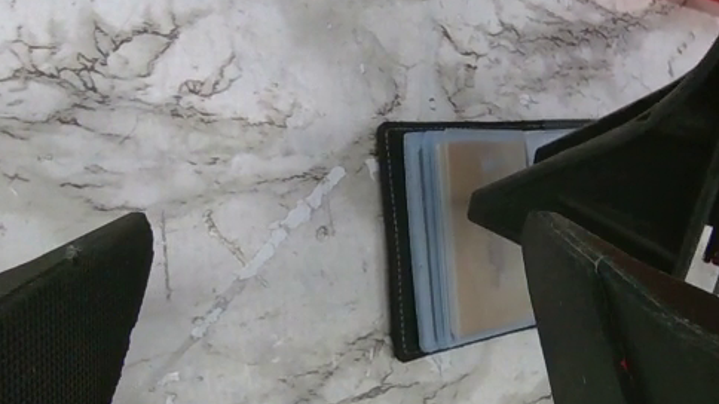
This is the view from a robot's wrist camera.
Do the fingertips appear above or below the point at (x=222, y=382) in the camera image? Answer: above
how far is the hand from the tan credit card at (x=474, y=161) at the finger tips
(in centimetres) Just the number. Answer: 15.8
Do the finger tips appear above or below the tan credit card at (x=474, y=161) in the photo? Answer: below
